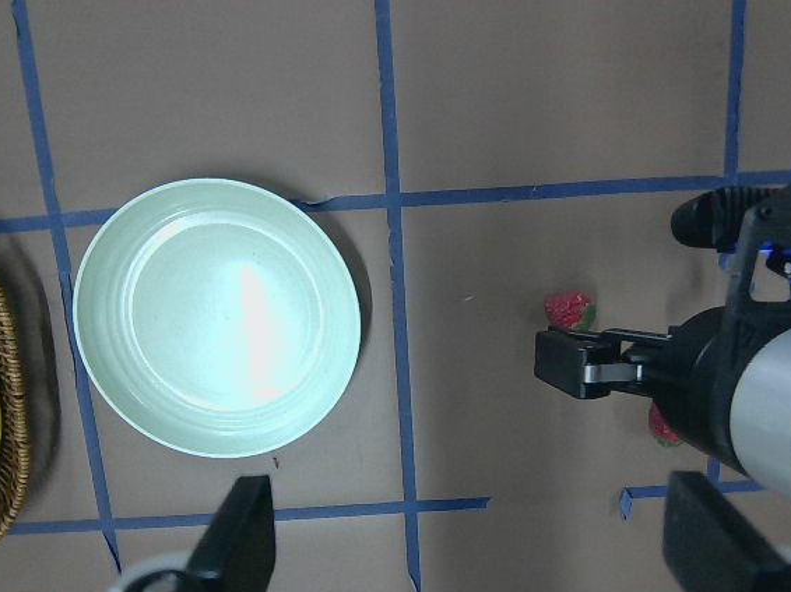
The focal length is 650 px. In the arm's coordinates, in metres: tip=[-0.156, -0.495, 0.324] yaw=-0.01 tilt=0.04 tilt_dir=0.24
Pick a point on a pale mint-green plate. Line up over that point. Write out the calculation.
Pale mint-green plate: pixel (218, 310)
Spot straight below the gripper: (430, 299)
Offset right in the image ≈ -0.152 m
Offset up in the image ≈ -0.005 m
Image right, in the arm's axes = (cos(yaw), sin(yaw)) = (cos(-0.01), sin(-0.01)) = (1.000, -0.010)
Image up, in the arm's axes = (-sin(yaw), cos(yaw)) = (0.010, 1.000)
Move = offset right × image right + offset up × image up = -0.152 × (1.000, -0.010) + (-0.005) × (0.010, 1.000) = (-0.152, -0.003) m
New position = tip + move = (-0.156, -0.495) + (-0.152, -0.003) = (-0.308, -0.498) m
Distance to move = √((-0.152)² + (-0.003)²) = 0.152 m
Lined up to begin with (within 0.02 m)? 0.152 ≥ 0.02, so no
